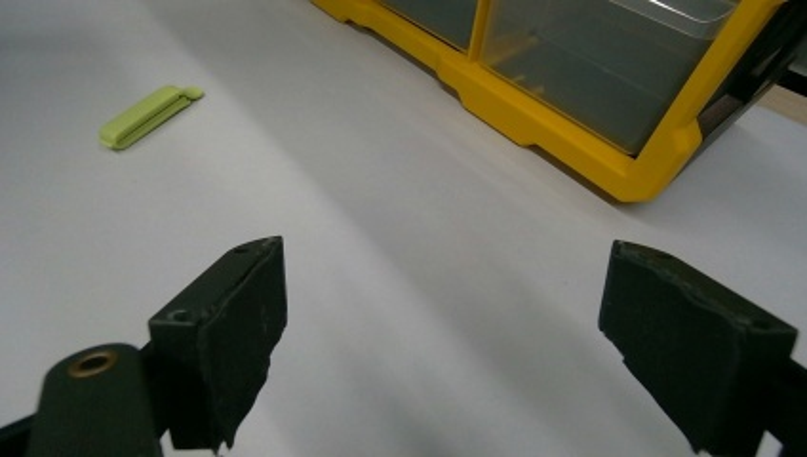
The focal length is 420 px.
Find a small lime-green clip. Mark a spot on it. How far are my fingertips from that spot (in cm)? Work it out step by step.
Where the fingertips would meet: pixel (435, 252), depth ≈ 11.2 cm
Small lime-green clip: pixel (170, 99), depth ≈ 24.7 cm
Forward = object depth - fingertip depth = 24.7 - 11.2 = 13.5 cm
Right of the fingertips ≈ -14.9 cm
Down from the fingertips ≈ -8.4 cm
Distance = sqrt(forward^2 + right^2 + down^2) = sqrt(13.5^2 + (-14.9)^2 + (-8.4)^2) = 21.8 cm
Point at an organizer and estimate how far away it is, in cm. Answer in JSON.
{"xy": [610, 80], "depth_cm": 20.5}
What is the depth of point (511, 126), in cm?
25.1
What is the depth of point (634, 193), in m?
0.211
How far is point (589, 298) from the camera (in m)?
0.189
